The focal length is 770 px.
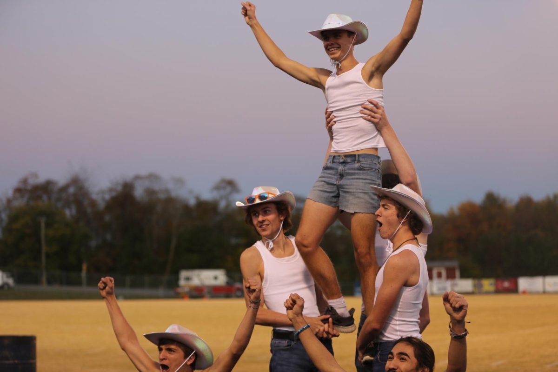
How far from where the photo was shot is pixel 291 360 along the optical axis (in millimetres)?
5516

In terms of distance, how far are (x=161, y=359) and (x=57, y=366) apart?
11.1 m

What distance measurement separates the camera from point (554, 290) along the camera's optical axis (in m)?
59.8

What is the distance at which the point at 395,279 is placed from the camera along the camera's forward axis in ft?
15.3

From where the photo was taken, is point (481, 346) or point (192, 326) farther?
point (192, 326)

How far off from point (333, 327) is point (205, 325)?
20806mm

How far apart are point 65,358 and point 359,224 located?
12.4 meters

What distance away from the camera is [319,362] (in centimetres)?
446

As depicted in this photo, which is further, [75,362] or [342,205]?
[75,362]

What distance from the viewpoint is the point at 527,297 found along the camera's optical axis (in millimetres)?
46906

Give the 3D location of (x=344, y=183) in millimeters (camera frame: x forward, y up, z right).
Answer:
(5977, 16, 507)

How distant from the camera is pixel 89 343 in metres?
20.2

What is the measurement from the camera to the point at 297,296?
446 centimetres

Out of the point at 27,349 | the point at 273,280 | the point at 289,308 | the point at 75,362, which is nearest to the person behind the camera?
the point at 289,308

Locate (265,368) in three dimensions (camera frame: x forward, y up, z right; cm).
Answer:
(1459, -347, -26)

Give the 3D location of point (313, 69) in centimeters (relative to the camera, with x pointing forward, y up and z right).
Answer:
(646, 98, 29)

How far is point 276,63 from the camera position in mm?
6684

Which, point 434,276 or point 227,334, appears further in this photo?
point 434,276

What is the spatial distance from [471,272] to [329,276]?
242 ft

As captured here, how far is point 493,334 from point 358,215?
1573 centimetres

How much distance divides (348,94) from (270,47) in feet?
3.44

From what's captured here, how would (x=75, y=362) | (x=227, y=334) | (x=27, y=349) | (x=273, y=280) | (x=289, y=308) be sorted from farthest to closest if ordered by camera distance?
(x=227, y=334) → (x=75, y=362) → (x=27, y=349) → (x=273, y=280) → (x=289, y=308)

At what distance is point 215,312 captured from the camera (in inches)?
1347
